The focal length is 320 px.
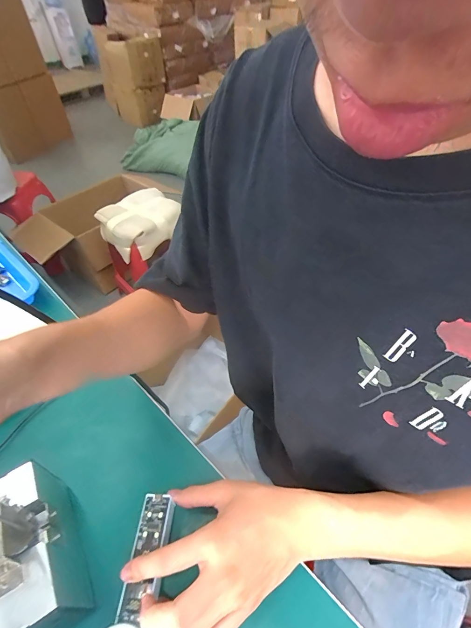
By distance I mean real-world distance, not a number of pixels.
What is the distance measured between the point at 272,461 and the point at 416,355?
12.16 inches

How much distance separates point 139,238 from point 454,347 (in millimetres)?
1214

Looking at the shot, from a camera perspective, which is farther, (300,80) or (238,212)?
(238,212)

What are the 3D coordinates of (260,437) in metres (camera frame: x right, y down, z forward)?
(0.038, 0.186, 0.485)

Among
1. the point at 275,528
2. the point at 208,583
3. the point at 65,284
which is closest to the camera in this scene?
the point at 208,583

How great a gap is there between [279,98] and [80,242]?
4.684 ft

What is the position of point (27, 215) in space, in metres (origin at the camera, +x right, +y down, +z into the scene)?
(-1.077, -0.511, 1.667)

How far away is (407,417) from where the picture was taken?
0.244 metres

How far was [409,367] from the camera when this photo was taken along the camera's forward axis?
21.9cm

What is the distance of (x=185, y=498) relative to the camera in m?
0.323

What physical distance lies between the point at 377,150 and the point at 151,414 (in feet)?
1.280

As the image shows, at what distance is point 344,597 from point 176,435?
320 mm

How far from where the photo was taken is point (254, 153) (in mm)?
256

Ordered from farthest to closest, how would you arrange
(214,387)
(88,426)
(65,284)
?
(65,284), (214,387), (88,426)

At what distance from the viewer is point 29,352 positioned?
22.3 cm

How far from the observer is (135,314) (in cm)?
32.5

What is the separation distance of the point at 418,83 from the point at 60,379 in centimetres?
27.2

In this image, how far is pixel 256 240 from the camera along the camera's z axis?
0.906 feet

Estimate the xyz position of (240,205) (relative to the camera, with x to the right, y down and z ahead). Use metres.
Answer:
(0.005, -0.094, 0.278)

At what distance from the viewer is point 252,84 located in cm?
25.2

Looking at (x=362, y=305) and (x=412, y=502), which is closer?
(x=362, y=305)

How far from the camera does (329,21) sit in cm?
8.1
